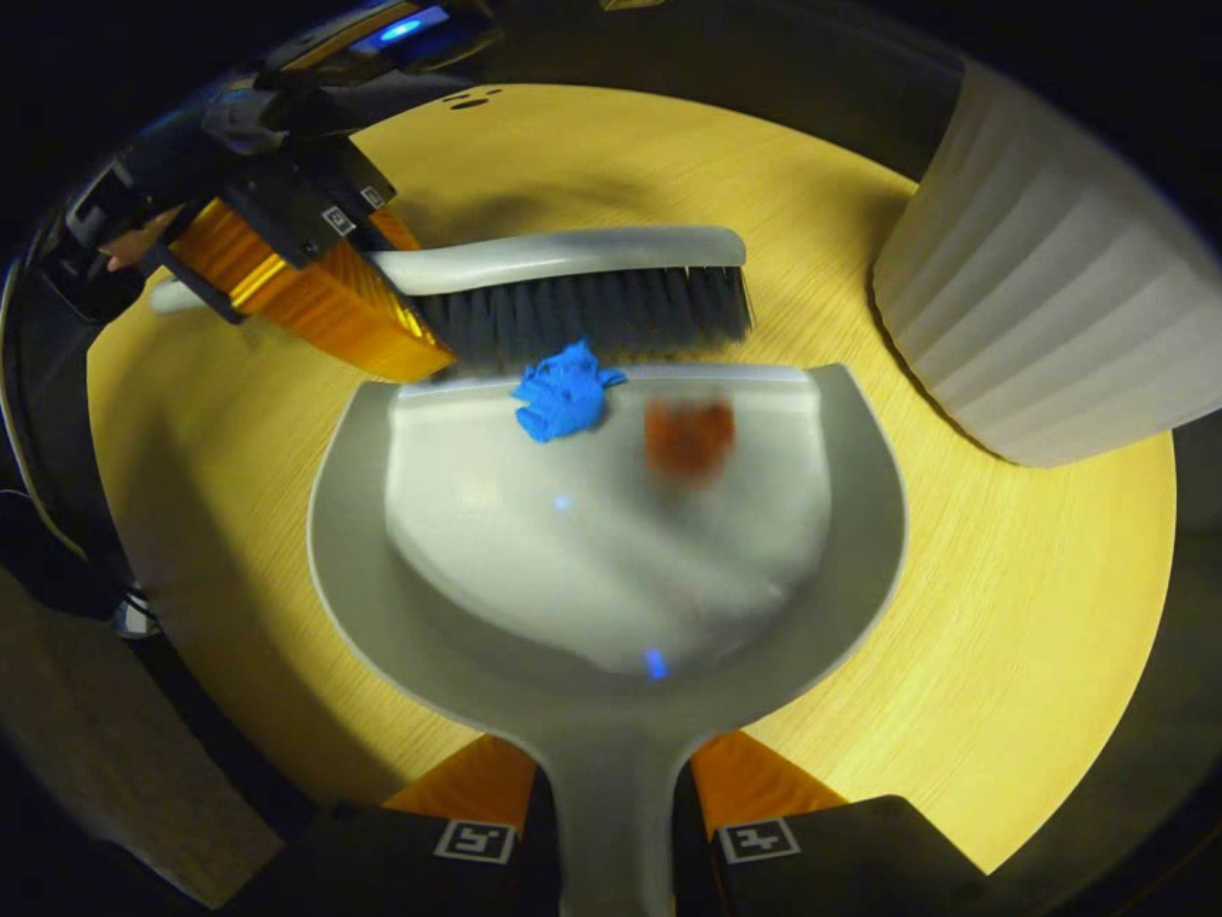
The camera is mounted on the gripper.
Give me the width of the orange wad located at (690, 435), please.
3.7cm
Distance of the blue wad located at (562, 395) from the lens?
17.4cm
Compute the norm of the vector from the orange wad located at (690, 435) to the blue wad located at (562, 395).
5.6cm
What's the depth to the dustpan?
17.4cm
